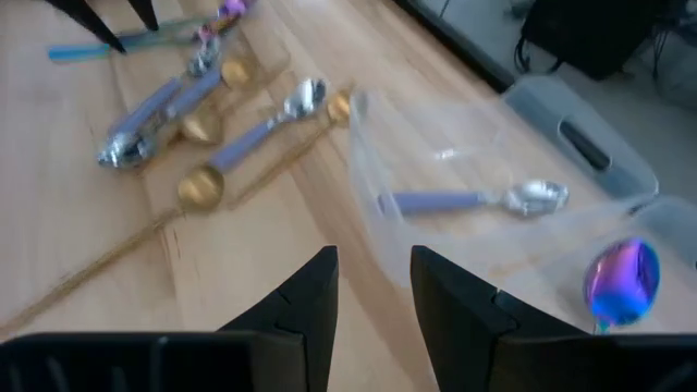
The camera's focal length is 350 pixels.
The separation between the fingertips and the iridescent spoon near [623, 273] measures 22.1 cm.
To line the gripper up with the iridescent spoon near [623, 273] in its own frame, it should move 17.7 cm right and 7.6 cm down.
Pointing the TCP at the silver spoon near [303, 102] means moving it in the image up.
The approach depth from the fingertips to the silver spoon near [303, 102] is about 26.3 cm.
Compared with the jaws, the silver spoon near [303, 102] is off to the left.
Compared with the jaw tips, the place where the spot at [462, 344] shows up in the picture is lower.
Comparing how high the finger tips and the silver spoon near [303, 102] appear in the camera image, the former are lower.
